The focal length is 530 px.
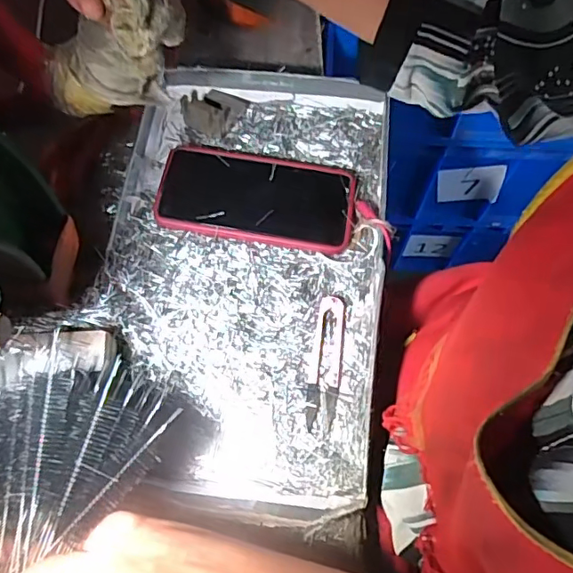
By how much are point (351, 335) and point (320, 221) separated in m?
0.10

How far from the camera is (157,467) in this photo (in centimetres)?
37.6

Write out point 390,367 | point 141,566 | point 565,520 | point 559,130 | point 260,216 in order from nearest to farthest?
point 565,520
point 141,566
point 559,130
point 260,216
point 390,367

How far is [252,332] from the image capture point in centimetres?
41.0

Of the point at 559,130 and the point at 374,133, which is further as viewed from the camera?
the point at 374,133

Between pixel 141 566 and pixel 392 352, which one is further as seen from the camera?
pixel 392 352

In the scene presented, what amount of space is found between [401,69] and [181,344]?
24.4cm

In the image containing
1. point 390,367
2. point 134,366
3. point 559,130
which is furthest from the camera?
point 390,367

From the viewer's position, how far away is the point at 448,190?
87.3 cm

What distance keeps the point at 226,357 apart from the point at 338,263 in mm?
119

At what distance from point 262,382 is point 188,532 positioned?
0.14 metres

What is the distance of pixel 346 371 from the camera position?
40.4cm

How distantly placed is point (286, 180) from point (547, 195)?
217 mm

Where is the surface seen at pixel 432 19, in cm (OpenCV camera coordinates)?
(8.1, -14.8, 29.3)

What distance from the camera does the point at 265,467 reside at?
1.240ft

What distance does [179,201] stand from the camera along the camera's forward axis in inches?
16.90

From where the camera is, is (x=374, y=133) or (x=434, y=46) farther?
(x=374, y=133)

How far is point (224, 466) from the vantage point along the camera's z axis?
1.245ft

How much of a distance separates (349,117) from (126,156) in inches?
8.17

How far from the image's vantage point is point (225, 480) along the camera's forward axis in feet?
1.23

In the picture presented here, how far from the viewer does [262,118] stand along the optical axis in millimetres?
488

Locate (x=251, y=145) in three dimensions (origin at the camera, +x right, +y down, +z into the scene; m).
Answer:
(-0.032, -0.127, 0.474)

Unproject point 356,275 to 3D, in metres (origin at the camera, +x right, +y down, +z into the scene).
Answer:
(0.057, -0.009, 0.431)
